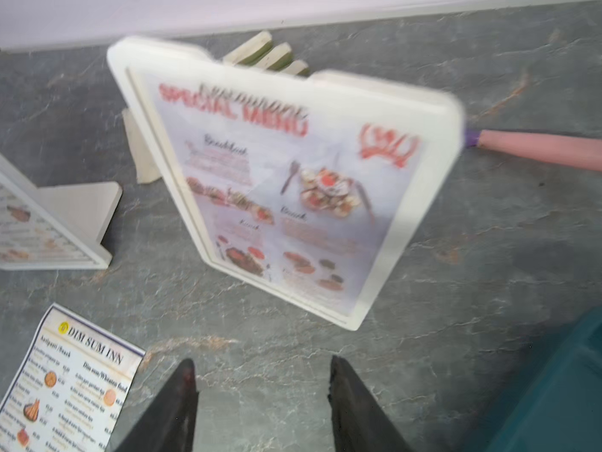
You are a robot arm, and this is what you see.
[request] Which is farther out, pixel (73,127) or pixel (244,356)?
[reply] Pixel (73,127) is farther.
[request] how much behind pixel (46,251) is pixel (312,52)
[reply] Pixel (312,52) sits 10.7 cm further back.
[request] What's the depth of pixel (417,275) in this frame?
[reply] The depth is 29.4 cm.
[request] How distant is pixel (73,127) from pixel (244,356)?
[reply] I'd say 40.2 cm.
